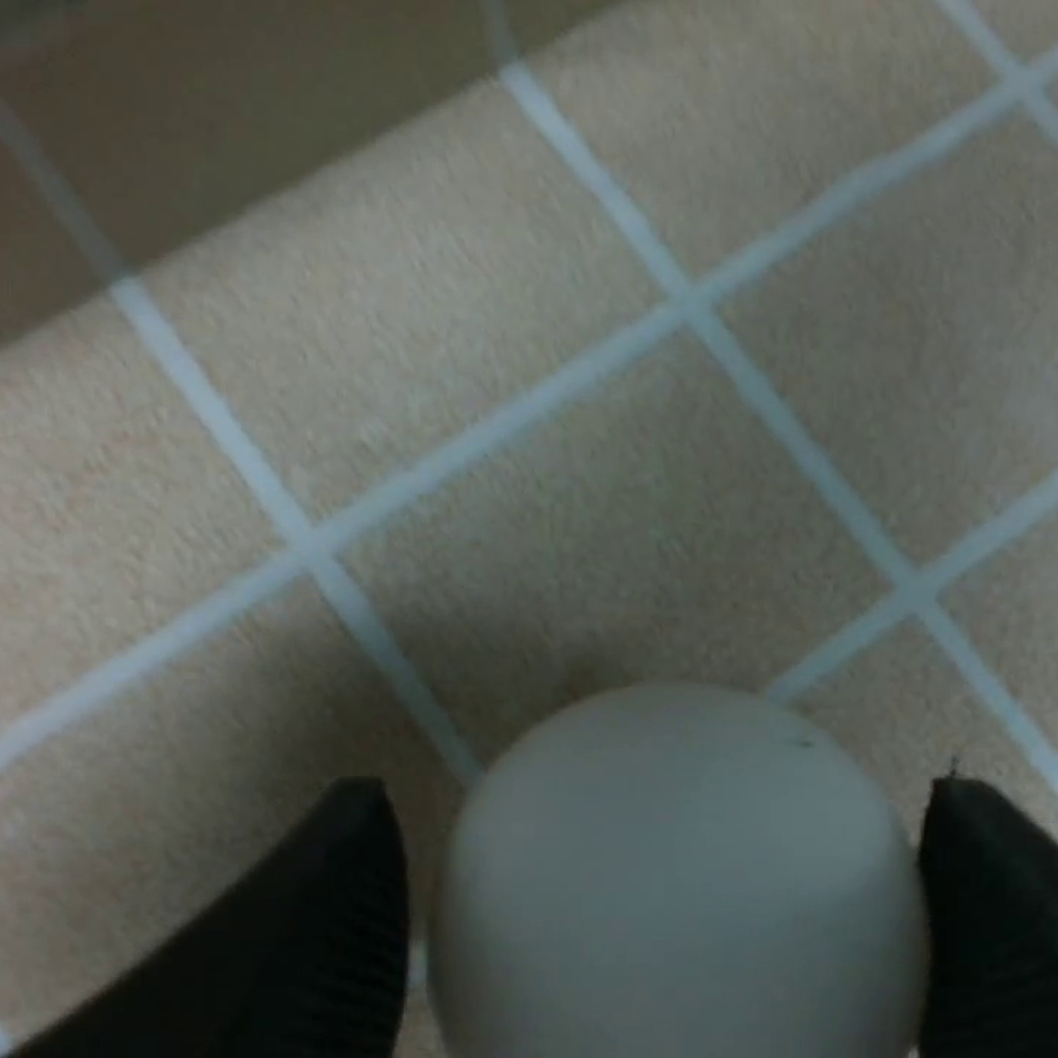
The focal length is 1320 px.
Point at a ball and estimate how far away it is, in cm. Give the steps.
Location: (678, 916)
Edge pixels: (444, 871), (917, 871)
Span in the image = 917 - 444 = 473 px
Actual span ≈ 3.7 cm
Depth = focal length · actual span / span in the image = 1320 · 3.7 / 473 = 10.3 cm
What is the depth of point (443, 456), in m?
0.138
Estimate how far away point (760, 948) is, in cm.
9.5
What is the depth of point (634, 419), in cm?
14.1
